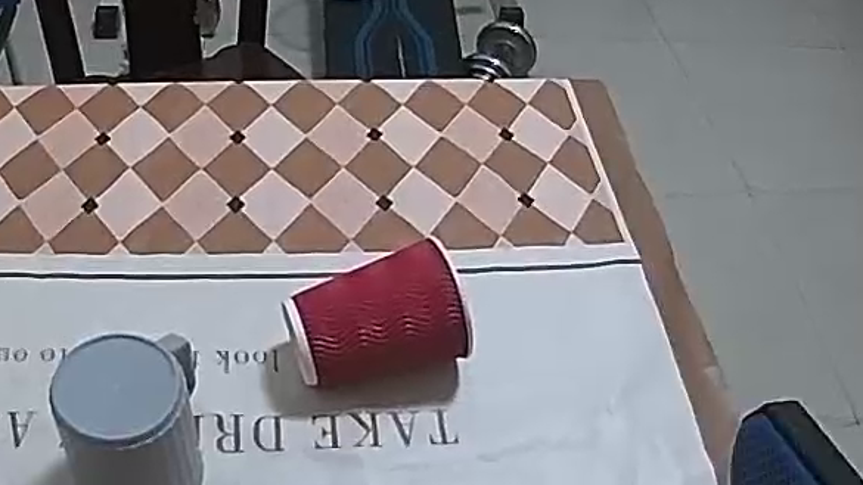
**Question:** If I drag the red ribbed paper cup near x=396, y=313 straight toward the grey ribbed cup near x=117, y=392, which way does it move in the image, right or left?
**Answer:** Left.

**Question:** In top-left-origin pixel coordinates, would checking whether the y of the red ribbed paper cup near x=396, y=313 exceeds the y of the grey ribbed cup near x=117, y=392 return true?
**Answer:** No.

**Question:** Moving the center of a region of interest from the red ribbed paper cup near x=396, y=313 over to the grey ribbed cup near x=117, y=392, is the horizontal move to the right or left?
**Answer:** Left.

